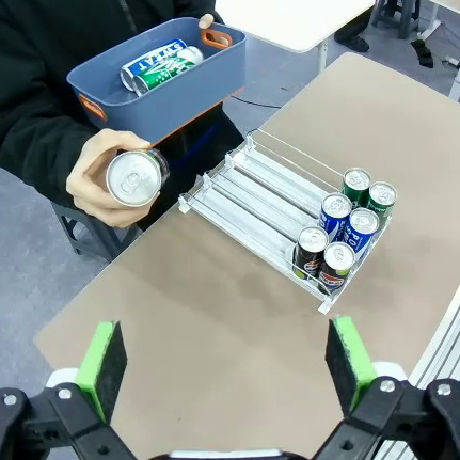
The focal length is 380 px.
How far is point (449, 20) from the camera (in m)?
2.949
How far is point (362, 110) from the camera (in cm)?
95.9
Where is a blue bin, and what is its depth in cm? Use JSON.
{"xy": [159, 112], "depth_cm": 55.5}
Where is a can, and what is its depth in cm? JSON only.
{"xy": [312, 243], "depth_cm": 61.7}
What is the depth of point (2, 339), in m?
1.532
